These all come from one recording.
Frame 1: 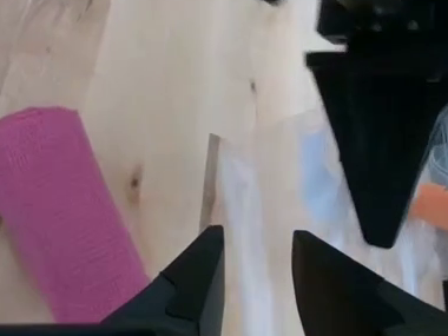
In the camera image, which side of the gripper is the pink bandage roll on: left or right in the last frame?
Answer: Left
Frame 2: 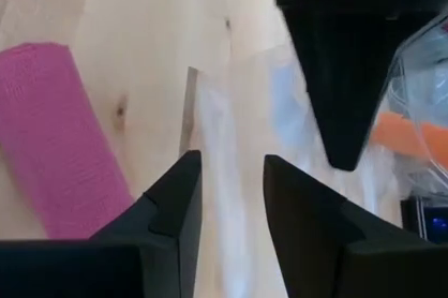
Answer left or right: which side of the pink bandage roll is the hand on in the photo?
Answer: Right
